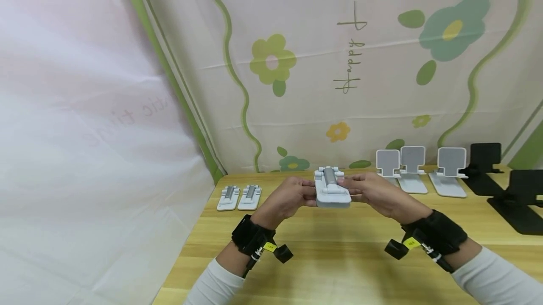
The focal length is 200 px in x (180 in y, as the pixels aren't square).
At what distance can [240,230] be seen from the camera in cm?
36.7

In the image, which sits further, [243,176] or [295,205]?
[243,176]

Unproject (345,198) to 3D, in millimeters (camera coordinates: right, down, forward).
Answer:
(144, 101, 386)

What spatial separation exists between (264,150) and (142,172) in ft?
1.311

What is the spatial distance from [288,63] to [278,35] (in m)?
0.075

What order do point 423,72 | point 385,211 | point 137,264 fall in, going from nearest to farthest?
point 385,211
point 137,264
point 423,72

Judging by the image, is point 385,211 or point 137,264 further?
point 137,264

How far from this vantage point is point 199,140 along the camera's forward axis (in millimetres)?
690

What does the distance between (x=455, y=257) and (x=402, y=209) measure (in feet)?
0.299

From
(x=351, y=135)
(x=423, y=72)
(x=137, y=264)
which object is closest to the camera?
(x=137, y=264)

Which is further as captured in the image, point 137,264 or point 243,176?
point 243,176

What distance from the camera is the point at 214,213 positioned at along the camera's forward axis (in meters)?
0.660

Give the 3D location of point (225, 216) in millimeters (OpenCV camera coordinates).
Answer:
(-152, 231, 644)

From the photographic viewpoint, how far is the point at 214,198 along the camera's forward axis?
2.356 ft

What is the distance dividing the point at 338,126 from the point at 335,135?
0.037 meters

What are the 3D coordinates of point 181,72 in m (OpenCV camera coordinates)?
(-0.275, -0.269, 0.596)

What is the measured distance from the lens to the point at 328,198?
386 mm

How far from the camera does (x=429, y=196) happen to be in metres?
0.578

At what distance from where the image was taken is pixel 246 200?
0.669 m

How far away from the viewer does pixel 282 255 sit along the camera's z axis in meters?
0.347

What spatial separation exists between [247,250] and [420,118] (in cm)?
61.1

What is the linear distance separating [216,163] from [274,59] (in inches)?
19.51

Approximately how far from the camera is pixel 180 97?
1.951ft
